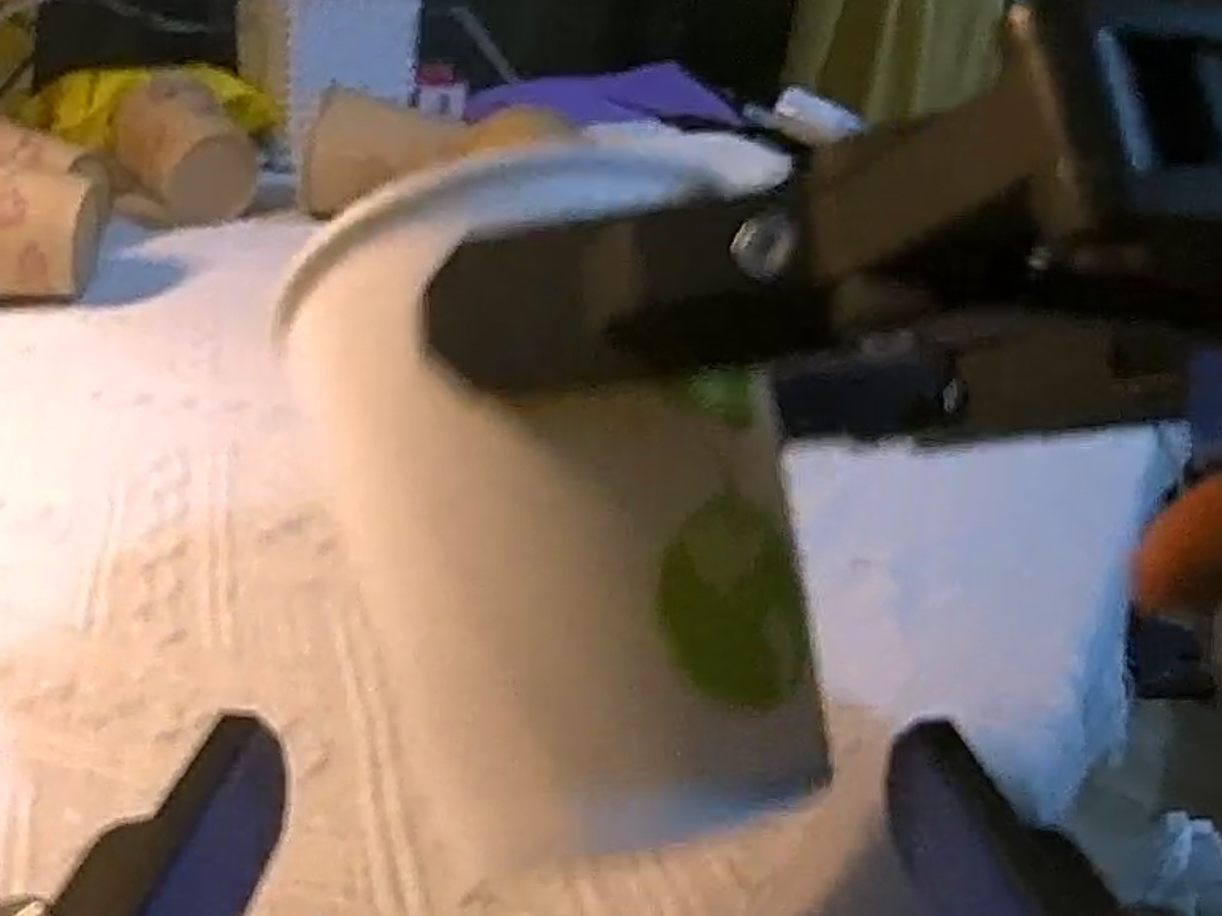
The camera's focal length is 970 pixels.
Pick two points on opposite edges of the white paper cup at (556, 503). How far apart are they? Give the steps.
Physical span ≈ 5.1 cm
Edges: (348, 554), (778, 451)
Span in pixels = √((778 − 348)² + (554 − 451)²) = 442 px
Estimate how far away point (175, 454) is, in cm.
28.1
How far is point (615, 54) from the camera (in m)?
1.177
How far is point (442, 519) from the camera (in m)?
0.102
